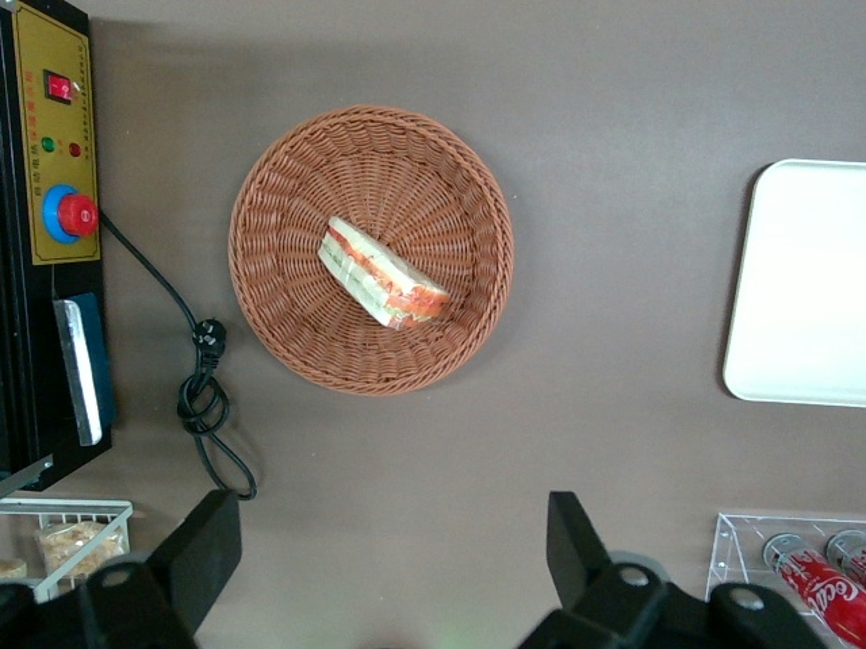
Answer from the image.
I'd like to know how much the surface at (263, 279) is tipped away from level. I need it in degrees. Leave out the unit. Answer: 53
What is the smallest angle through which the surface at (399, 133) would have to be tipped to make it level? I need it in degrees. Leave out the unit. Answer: 60
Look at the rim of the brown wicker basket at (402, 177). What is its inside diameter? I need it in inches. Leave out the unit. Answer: 10.9
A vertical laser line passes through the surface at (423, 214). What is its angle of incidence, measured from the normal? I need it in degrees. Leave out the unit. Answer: 4
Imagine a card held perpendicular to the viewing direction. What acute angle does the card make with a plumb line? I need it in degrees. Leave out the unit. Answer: 79
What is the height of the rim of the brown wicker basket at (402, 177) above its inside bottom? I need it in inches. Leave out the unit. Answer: 1.7
